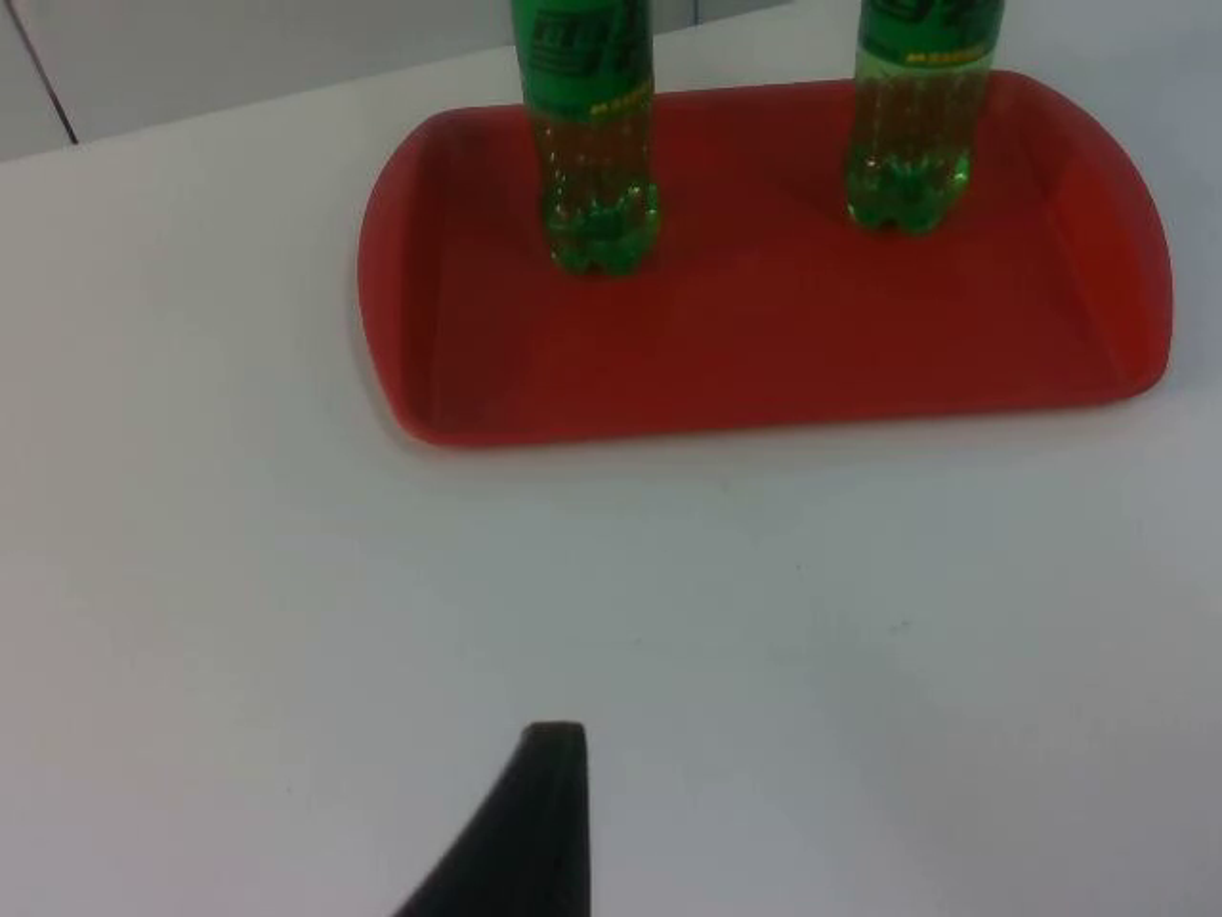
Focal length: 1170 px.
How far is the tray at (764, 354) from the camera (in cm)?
55.0
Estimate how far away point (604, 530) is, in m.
0.491
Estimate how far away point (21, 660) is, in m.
0.464
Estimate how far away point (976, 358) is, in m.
0.539
